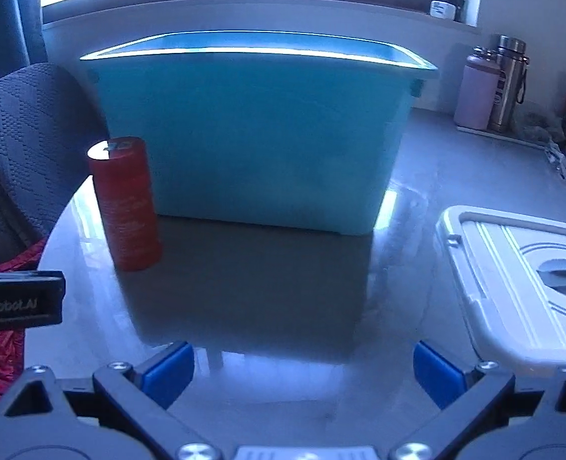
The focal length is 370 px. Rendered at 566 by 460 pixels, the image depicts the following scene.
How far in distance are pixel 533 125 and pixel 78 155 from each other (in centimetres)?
112.2

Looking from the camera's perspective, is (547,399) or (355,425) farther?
(355,425)

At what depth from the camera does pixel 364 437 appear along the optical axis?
19.2 cm

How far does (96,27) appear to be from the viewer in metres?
0.783

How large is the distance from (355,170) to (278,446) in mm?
223

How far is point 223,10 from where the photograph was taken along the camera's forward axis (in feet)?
2.473

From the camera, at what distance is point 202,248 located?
0.336 m

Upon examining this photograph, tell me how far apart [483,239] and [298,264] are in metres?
0.196

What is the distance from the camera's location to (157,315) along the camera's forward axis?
10.56 inches

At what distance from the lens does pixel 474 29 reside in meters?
0.695

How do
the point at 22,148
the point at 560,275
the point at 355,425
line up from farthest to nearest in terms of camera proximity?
1. the point at 22,148
2. the point at 560,275
3. the point at 355,425

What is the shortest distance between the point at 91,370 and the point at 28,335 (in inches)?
2.94

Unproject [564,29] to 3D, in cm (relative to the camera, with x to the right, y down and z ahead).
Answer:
(68.0, -52.3, 62.4)

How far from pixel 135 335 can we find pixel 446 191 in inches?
16.16

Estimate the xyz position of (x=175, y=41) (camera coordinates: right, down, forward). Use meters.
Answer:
(-0.144, -0.246, 0.429)

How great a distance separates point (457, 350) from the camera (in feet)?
0.805

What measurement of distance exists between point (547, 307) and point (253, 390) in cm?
26.0

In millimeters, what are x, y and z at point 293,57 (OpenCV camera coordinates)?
(6, -124, 247)

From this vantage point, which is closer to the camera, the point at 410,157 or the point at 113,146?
the point at 113,146

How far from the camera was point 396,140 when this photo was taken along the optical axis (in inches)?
11.71

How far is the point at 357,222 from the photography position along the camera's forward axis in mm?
347

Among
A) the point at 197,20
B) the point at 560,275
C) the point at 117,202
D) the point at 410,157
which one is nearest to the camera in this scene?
the point at 117,202

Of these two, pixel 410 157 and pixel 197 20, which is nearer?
pixel 410 157
